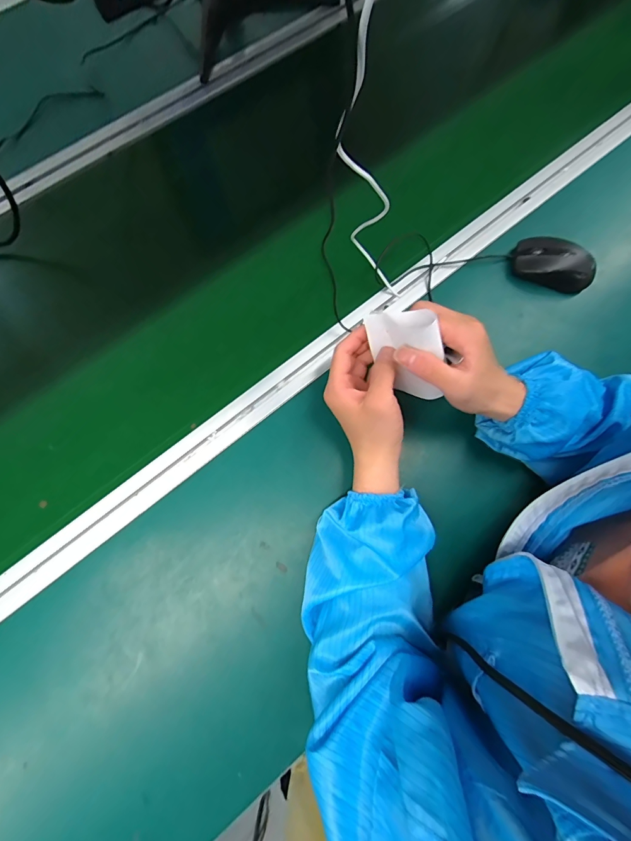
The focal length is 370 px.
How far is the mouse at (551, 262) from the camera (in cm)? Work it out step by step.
Edge pixels: (510, 251), (594, 279)
Actual size ≈ 11.6 cm
Size in pixels = √((594 − 510)² + (279 − 251)²) = 89 px
Distance from the camera = focal length × actual size / size in pixels = 370 × 11.6 / 89 = 48.2 cm
